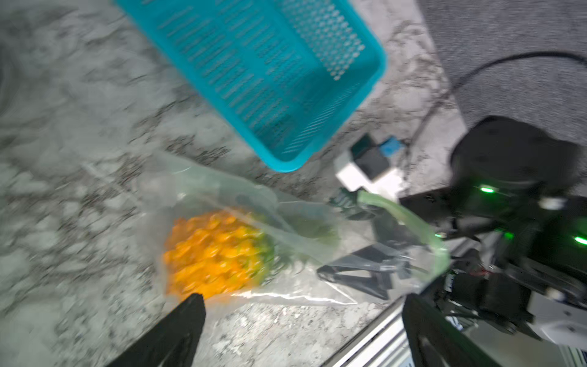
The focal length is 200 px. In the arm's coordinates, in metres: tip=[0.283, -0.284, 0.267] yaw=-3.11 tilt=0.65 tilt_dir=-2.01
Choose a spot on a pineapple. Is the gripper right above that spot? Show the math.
Pineapple: at (215, 253)
Going straight down, the gripper lands at: (255, 245)
Offset right in the picture ≈ -0.045 m
Offset up in the picture ≈ -0.006 m
Picture right, in the arm's axes = (cos(yaw), sin(yaw)) = (cos(-3.11), sin(-3.11)) = (-1.000, -0.032)
Picture up, in the arm's axes = (-sin(yaw), cos(yaw)) = (0.032, -1.000)
Move = offset right × picture right + offset up × picture up = -0.045 × (-1.000, -0.032) + (-0.006) × (0.032, -1.000) = (0.045, 0.007) m
New position = tip + move = (0.283, -0.284) + (0.045, 0.007) = (0.328, -0.277) m
Length of the move = √(0.045² + 0.007²) = 0.046 m
Lined up (within 0.02 m)? 0.046 ≥ 0.02, so no
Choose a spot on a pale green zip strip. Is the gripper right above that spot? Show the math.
Pale green zip strip: at (409, 219)
Going straight down, the gripper lands at: (255, 245)
Offset right in the picture ≈ 0.123 m
Offset up in the picture ≈ 0.031 m
Picture right, in the arm's axes = (cos(yaw), sin(yaw)) = (cos(-3.11), sin(-3.11)) = (-1.000, -0.032)
Picture up, in the arm's axes = (-sin(yaw), cos(yaw)) = (0.032, -1.000)
Move = offset right × picture right + offset up × picture up = 0.123 × (-1.000, -0.032) + 0.031 × (0.032, -1.000) = (-0.122, -0.035) m
New position = tip + move = (0.283, -0.284) + (-0.122, -0.035) = (0.161, -0.319) m
Length of the move = √((-0.122)² + (-0.035)²) = 0.127 m
Lined up (within 0.02 m)? 0.127 ≥ 0.02, so no
